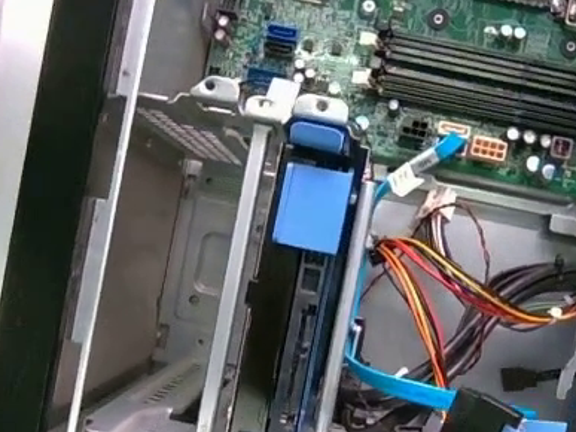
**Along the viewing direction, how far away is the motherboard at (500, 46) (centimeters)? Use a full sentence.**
Measured from the camera, the motherboard at (500, 46) is 32.5 centimeters away.

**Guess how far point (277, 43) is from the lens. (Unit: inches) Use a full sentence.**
The z-distance from the camera to point (277, 43) is 12.9 inches.

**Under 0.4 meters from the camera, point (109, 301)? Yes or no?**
Yes.

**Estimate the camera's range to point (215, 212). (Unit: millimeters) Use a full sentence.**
The z-distance from the camera to point (215, 212) is 347 millimeters.

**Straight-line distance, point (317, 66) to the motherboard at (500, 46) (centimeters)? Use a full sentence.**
The Euclidean distance from point (317, 66) to the motherboard at (500, 46) measures 10.1 centimeters.

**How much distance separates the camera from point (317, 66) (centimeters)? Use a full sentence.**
Point (317, 66) lies at roughly 33.2 centimeters from the camera.

